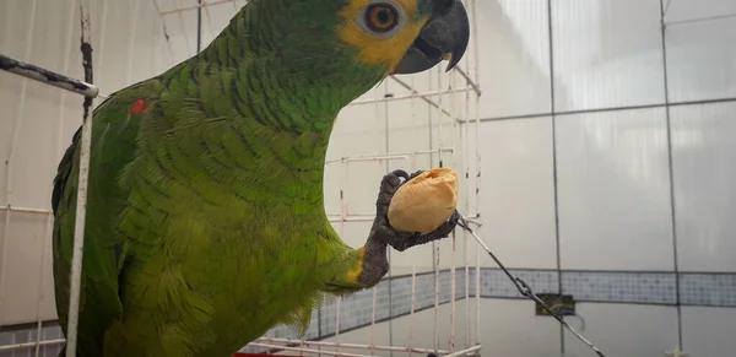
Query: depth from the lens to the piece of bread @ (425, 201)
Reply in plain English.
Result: About 0.458 m.
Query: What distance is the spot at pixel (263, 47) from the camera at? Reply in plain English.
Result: It's roughly 0.455 m from the lens.
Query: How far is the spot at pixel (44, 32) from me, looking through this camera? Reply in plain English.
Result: The camera is 0.535 m from the spot at pixel (44, 32).
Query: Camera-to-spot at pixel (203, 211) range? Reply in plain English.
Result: Around 0.429 m.
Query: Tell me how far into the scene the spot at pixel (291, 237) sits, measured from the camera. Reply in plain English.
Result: 0.455 m, roughly.
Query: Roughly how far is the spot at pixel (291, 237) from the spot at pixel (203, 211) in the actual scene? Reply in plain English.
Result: Best guess: 0.057 m.
